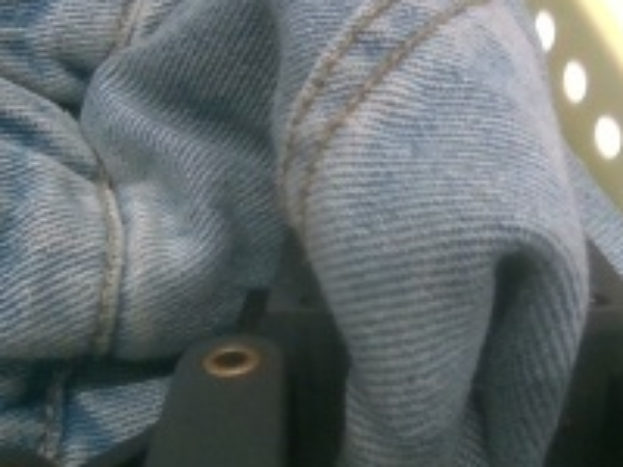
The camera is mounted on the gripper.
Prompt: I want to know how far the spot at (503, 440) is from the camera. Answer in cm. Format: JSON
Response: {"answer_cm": 7.5}

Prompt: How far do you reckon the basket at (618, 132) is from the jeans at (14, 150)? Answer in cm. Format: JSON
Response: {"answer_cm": 11.0}

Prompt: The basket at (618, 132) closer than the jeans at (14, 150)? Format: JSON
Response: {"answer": false}

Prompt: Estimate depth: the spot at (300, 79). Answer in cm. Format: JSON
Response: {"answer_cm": 7.9}

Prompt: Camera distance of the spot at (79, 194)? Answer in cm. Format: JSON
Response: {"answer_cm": 10.1}

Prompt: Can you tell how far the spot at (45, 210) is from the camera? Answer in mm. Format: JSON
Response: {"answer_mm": 98}

